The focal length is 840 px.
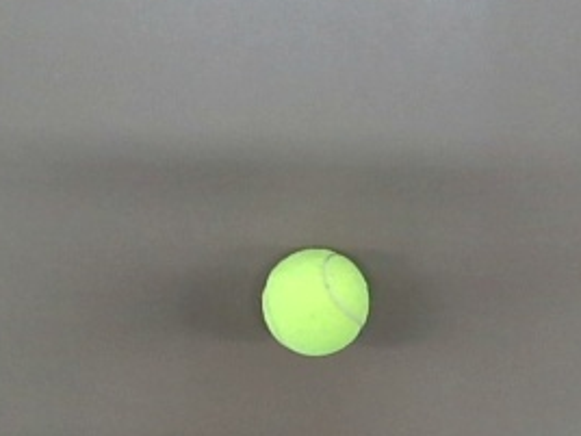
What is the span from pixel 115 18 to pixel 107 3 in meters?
0.010

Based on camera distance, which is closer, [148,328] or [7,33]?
[7,33]

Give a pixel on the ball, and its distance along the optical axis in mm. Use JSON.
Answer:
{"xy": [315, 302], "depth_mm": 473}

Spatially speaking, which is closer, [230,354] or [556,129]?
[556,129]

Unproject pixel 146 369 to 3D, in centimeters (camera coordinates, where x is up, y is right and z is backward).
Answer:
(-10.1, -9.6, -56.7)

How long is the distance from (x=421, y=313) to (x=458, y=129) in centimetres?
12.3

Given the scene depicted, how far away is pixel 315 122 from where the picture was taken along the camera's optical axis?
20.59 inches

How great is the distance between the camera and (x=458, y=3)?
0.503 metres

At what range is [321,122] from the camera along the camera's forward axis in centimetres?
52.3

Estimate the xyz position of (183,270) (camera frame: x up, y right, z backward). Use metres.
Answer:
(-0.033, -0.070, -0.549)

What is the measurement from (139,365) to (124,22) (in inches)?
8.86

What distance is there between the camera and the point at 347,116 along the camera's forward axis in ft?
1.711

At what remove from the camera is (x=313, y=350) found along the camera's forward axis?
0.486m

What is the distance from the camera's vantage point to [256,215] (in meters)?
0.539

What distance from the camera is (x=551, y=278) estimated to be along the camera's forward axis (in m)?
0.545

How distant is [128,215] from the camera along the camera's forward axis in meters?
0.542

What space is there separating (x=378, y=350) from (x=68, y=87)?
261mm

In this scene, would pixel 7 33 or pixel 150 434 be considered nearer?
pixel 7 33
